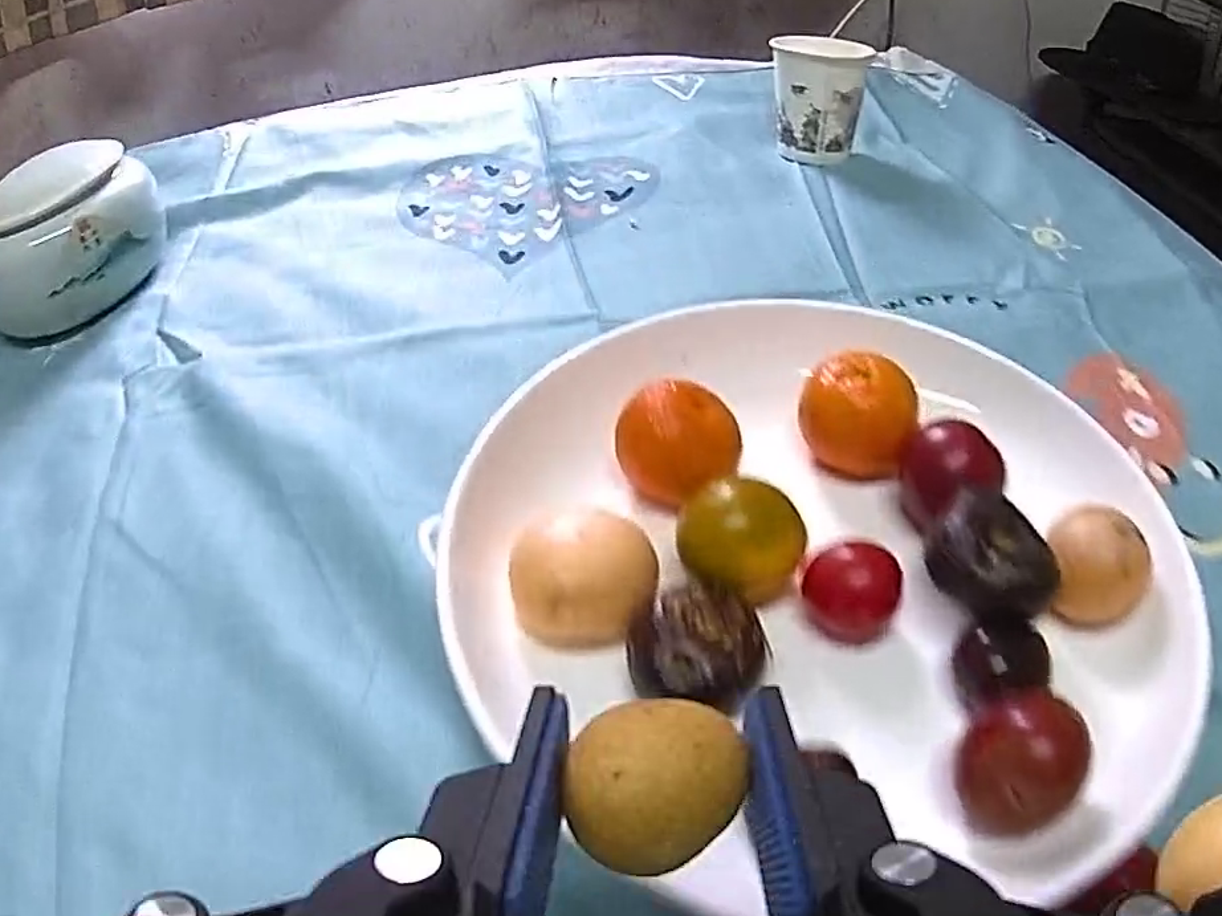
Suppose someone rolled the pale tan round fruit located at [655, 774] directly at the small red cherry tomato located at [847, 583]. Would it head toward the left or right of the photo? right
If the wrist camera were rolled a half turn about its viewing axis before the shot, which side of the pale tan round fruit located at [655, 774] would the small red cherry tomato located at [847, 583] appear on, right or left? left
